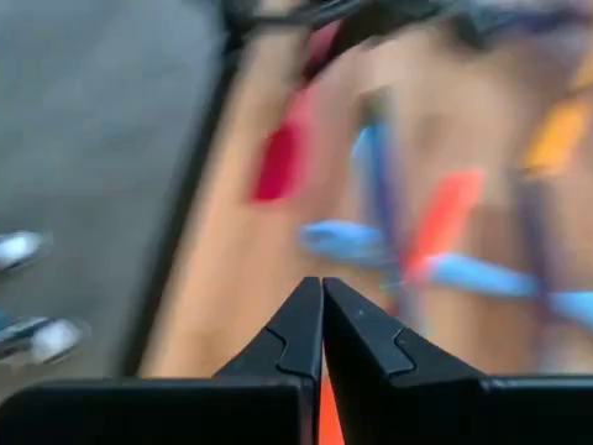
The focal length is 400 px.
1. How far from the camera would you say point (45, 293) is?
107.9 cm
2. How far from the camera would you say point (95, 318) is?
105.7 cm
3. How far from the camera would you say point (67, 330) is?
103.7 cm
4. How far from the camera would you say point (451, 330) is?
24.9 cm
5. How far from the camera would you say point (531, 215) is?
27.3 cm
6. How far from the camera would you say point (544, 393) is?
3.6 cm
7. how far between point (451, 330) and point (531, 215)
9.8 cm
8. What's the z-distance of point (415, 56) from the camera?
31.8 cm
